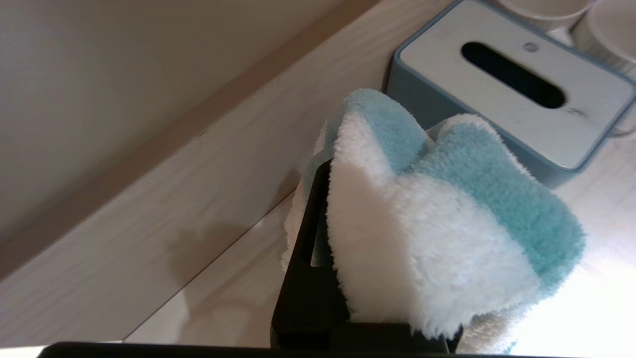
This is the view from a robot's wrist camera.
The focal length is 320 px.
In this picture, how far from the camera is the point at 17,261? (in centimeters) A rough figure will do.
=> 14 cm
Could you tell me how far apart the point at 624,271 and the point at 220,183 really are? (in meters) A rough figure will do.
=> 0.34 m
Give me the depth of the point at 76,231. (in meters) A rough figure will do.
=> 0.15 m
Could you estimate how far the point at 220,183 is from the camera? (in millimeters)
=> 216 mm
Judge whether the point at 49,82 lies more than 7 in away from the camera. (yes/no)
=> no
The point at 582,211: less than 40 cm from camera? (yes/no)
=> yes
